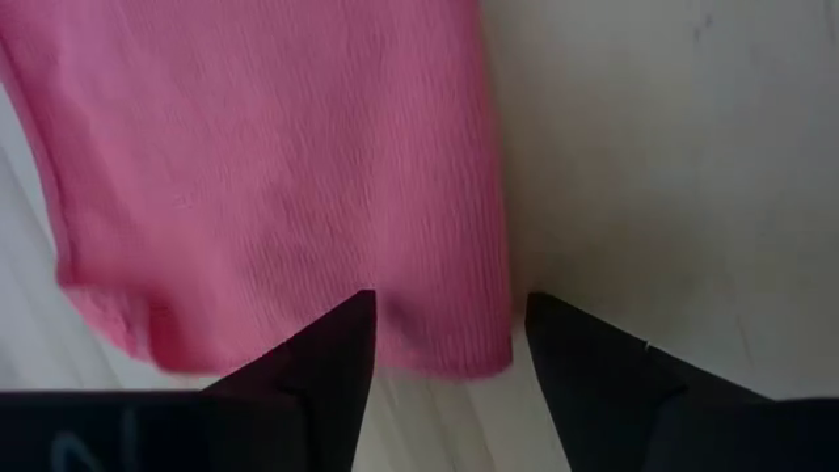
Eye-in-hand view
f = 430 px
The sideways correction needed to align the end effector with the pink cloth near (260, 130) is 56 mm left.
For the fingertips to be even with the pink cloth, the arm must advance 26 mm.
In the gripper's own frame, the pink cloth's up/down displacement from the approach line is 44 mm up.
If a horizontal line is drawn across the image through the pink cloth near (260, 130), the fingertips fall below it.
